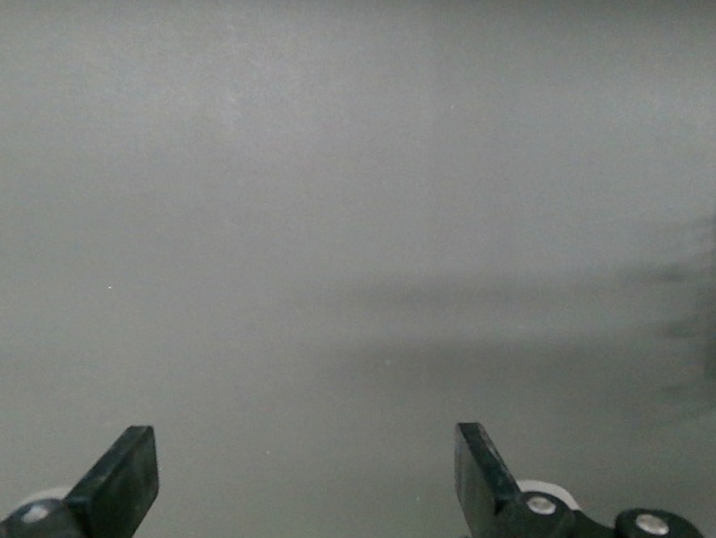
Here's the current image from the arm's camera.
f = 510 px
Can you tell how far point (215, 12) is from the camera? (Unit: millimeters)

513

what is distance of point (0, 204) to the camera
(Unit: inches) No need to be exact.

21

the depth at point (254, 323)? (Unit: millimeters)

580

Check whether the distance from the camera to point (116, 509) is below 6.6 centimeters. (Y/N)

N

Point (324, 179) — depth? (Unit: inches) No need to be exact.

22

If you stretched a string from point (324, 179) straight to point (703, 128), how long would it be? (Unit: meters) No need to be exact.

0.41

